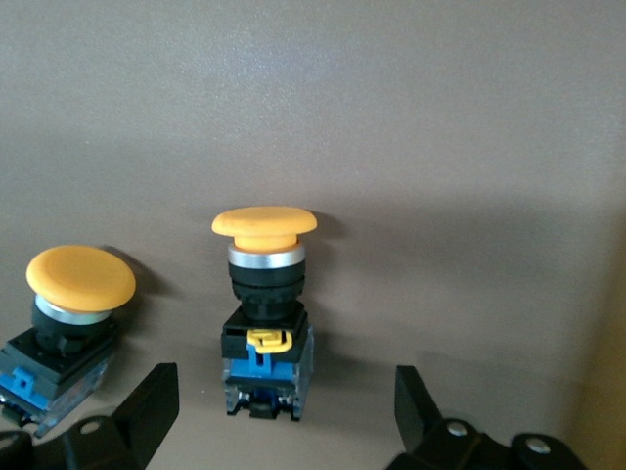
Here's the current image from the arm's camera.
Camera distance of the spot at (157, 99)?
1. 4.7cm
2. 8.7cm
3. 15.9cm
3
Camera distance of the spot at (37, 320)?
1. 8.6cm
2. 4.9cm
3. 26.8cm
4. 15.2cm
4
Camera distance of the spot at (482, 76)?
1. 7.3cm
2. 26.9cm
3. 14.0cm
3
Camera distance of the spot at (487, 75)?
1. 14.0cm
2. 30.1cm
1
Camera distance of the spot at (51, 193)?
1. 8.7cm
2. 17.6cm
2
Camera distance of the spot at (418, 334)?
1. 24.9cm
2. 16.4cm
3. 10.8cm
2
